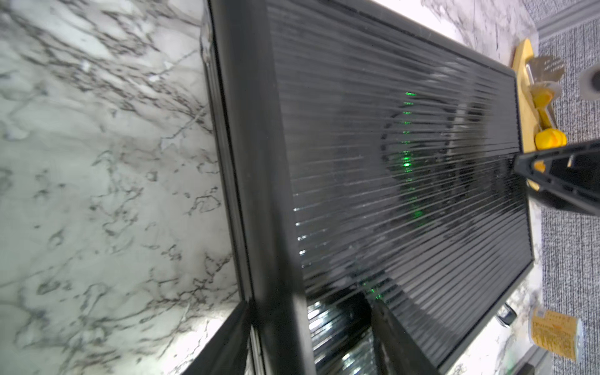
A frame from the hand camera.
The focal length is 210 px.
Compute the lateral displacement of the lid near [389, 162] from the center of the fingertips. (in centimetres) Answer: Right by 4.3 centimetres
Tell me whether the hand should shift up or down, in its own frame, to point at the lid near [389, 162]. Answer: Up
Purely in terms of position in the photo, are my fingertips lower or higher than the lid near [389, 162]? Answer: Lower
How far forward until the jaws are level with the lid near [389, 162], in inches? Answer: 1.5 inches
